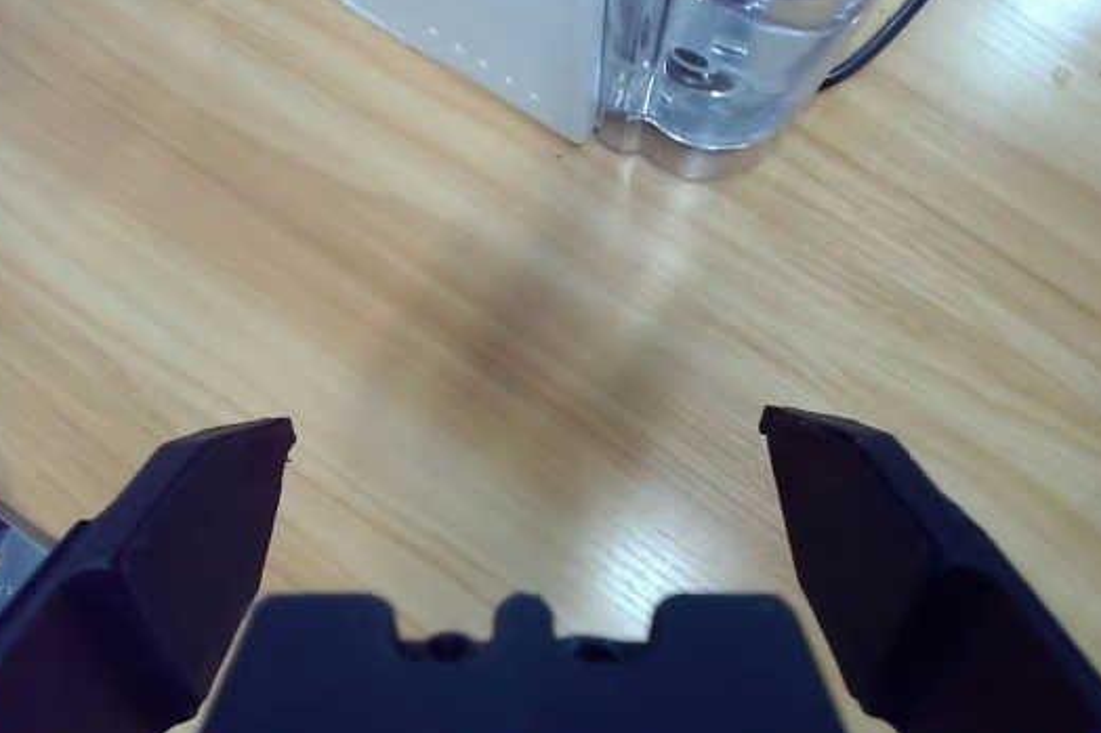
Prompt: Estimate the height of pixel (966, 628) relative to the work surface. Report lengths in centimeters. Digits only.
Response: 18.3

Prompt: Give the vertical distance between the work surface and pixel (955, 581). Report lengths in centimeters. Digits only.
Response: 18.4

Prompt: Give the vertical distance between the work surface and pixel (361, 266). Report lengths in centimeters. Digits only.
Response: 0.0

